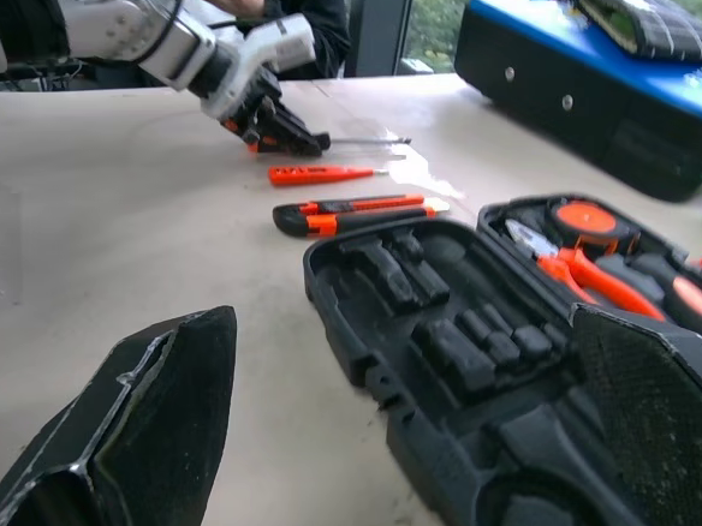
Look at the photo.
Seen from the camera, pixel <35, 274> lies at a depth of 301 millimetres.
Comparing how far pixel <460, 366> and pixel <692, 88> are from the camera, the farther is pixel <692, 88>.
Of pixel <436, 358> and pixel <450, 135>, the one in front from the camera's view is pixel <436, 358>.
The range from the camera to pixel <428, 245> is 342 millimetres.
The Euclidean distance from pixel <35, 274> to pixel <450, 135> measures 416 millimetres.
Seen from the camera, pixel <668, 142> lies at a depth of 423 millimetres.
